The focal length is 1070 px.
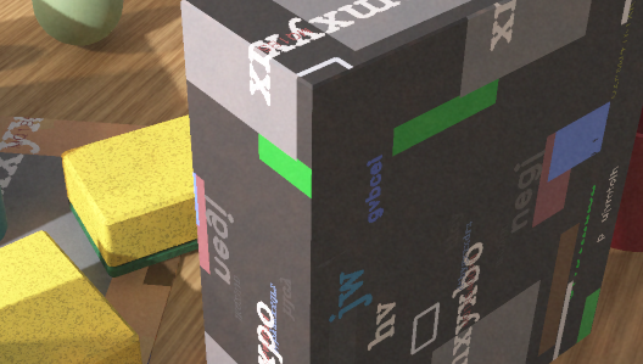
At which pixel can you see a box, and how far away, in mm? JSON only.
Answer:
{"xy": [419, 155], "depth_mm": 333}

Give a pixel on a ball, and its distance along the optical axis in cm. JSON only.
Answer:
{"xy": [77, 0], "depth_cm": 65.2}

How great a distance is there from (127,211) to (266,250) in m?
0.176

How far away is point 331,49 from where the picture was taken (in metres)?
0.299

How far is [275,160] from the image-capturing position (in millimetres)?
314

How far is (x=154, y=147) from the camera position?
21.31 inches

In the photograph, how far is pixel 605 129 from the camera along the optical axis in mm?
407

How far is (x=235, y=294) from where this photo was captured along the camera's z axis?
37.4 centimetres

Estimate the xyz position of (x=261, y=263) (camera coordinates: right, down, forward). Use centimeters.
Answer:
(-2.0, 2.6, 34.9)

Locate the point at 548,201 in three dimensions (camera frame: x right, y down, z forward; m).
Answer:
(0.086, 0.007, 0.405)

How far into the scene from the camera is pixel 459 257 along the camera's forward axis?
15.00 inches

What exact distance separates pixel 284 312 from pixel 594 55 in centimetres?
14.0

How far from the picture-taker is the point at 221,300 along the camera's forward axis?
0.385 meters

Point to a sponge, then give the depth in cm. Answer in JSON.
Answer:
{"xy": [49, 339], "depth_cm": 43.9}

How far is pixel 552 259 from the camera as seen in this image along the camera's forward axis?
1.416 feet
